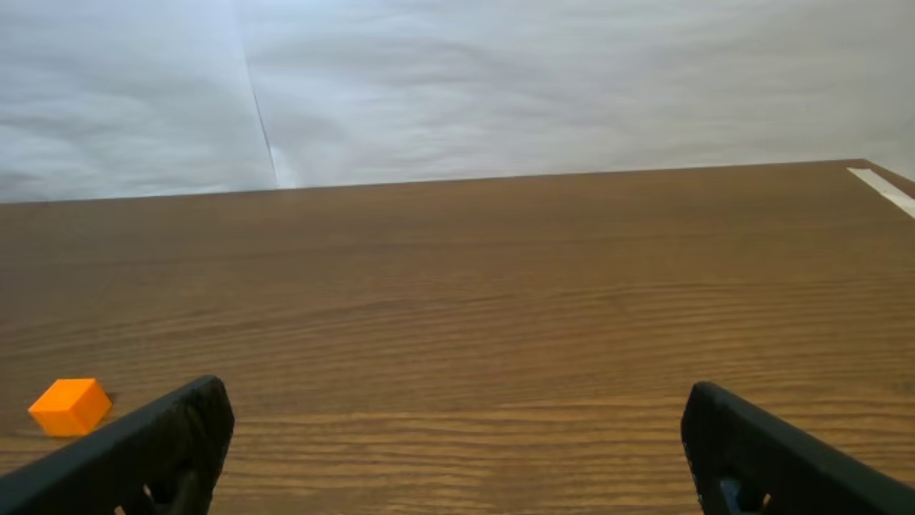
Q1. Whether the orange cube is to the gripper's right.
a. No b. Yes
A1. a. No

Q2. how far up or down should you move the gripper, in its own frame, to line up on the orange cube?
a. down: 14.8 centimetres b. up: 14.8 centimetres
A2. a. down: 14.8 centimetres

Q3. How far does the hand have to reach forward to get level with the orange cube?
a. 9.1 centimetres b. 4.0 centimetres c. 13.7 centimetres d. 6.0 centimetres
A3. c. 13.7 centimetres

